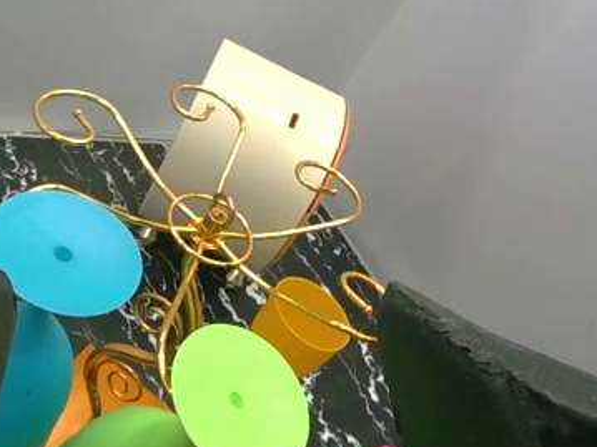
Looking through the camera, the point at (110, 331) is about 688 mm away.
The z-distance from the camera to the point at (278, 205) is 716 mm.
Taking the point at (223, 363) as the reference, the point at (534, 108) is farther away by 573 mm.
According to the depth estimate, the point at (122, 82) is 891 mm from the camera.
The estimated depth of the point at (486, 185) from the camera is 934 mm.
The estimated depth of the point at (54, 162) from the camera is 821 mm.
